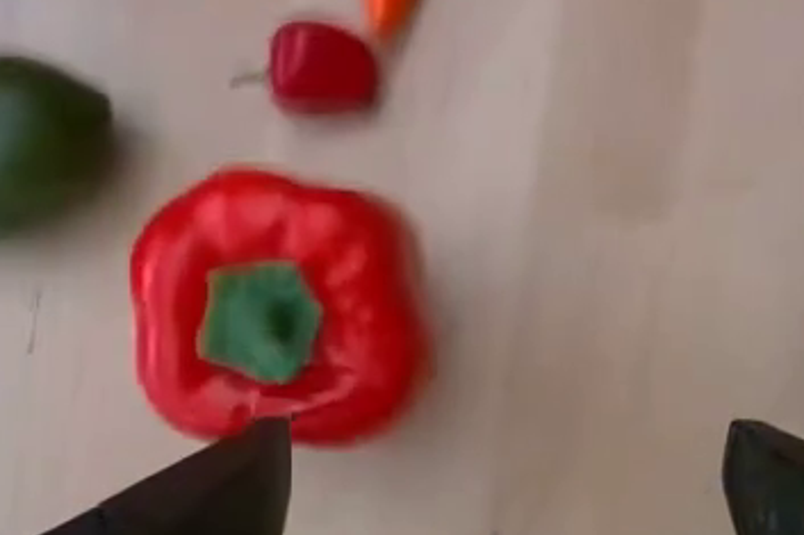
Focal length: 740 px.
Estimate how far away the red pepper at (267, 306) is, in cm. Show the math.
Real size ≈ 6.7 cm
Endpoints: (137, 306), (415, 306)
Size in the image = 415 - 137 = 278 px
Distance = focal length × real size / size in the image = 740 × 6.7 / 278 = 17.8 cm
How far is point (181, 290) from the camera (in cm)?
17.5
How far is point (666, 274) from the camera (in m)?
0.249
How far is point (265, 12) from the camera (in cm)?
25.8
